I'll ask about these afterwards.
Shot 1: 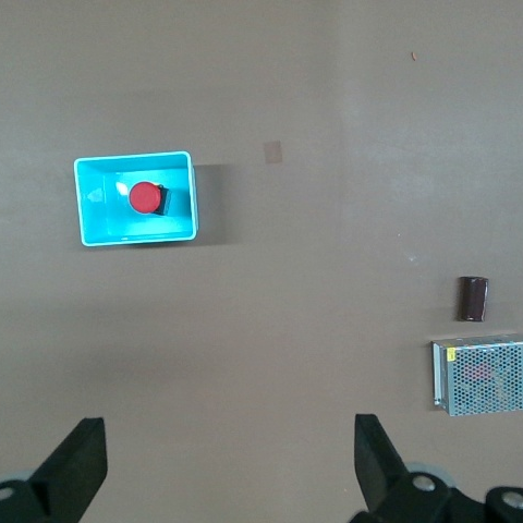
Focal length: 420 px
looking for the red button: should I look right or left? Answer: Left
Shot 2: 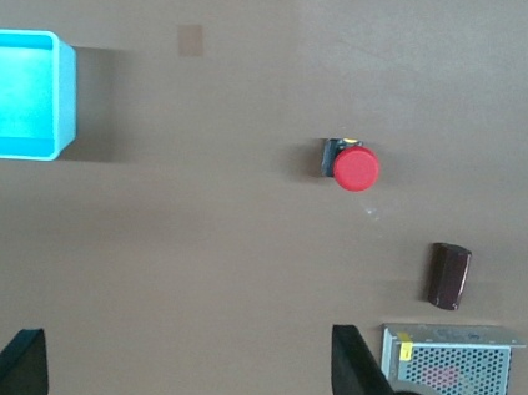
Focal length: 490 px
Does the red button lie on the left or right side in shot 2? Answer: Right
